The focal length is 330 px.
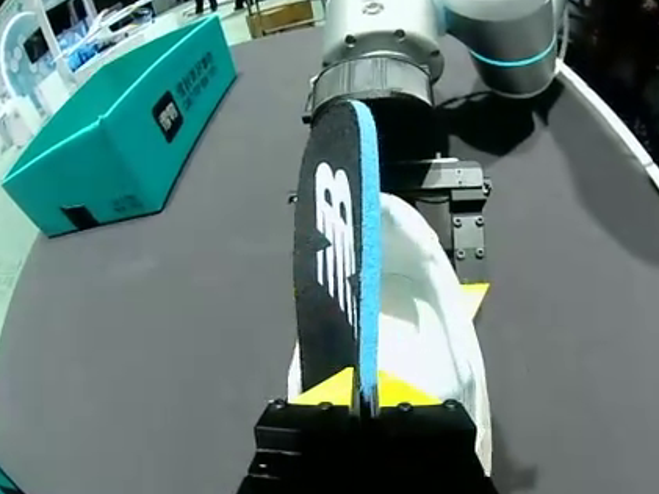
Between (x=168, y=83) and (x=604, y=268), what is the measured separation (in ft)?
1.762

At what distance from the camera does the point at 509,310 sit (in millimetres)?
219

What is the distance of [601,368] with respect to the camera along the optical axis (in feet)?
0.561

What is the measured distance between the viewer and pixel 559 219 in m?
0.254

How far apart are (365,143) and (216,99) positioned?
1.632 ft

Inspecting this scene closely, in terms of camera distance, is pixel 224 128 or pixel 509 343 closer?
pixel 509 343

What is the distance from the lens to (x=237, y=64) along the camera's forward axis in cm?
62.4

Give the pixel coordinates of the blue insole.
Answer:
(337,227)

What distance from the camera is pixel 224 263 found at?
0.992 feet

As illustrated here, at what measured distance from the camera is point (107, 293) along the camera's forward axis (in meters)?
0.317

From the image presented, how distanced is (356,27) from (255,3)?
302.6 centimetres

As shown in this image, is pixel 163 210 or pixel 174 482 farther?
pixel 163 210

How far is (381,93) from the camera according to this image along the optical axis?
141 millimetres

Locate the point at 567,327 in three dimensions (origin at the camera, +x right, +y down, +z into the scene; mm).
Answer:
(178, 62, 198)

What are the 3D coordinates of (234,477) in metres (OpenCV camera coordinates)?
(-0.076, 0.163, 0.189)

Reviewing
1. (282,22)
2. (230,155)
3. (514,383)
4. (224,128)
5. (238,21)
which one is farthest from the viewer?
(238,21)

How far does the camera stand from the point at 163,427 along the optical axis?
219 mm

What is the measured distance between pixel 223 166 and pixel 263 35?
101.11 inches
